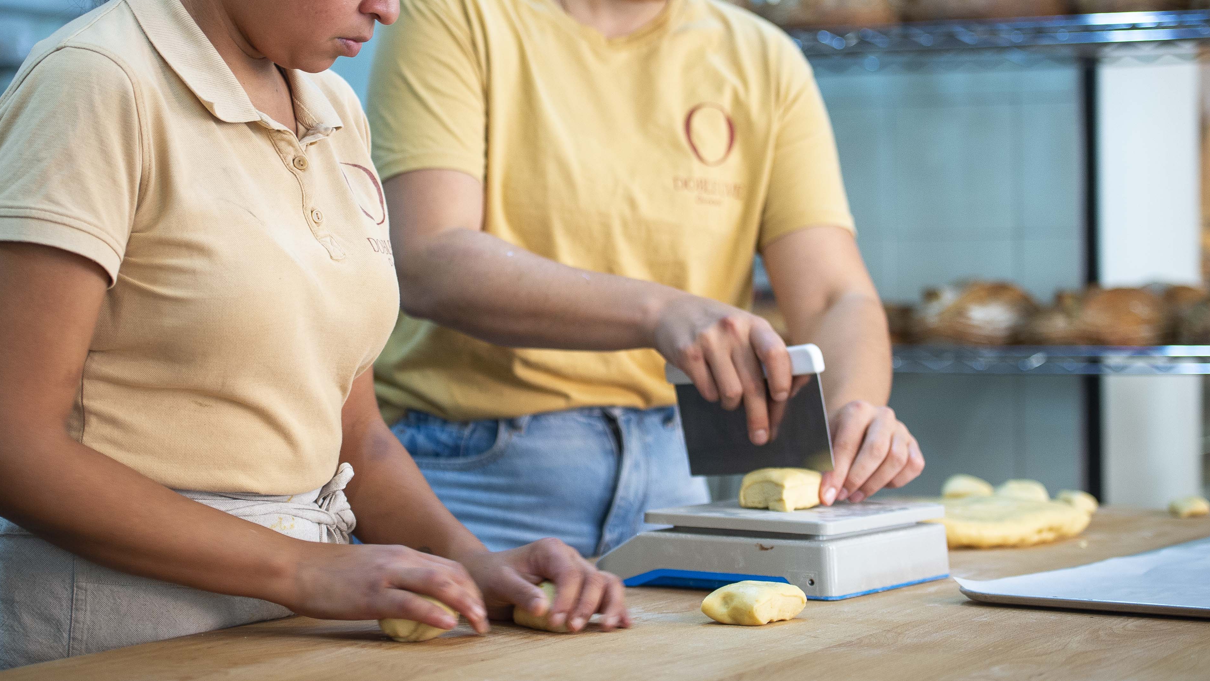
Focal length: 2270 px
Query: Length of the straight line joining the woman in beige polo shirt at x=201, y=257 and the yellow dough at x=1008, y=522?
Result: Straight line: 0.87 metres.
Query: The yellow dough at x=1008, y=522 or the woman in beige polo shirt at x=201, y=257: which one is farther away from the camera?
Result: The yellow dough is farther.
